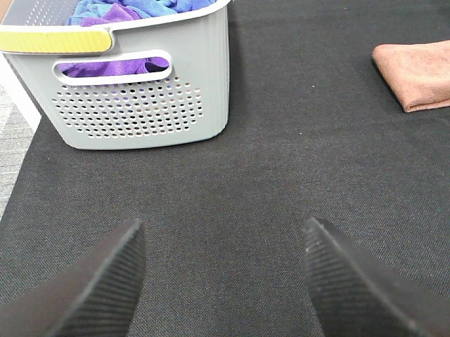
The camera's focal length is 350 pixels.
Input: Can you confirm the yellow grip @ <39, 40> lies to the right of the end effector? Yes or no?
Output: no
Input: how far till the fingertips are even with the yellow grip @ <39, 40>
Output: Still 9.7 inches.
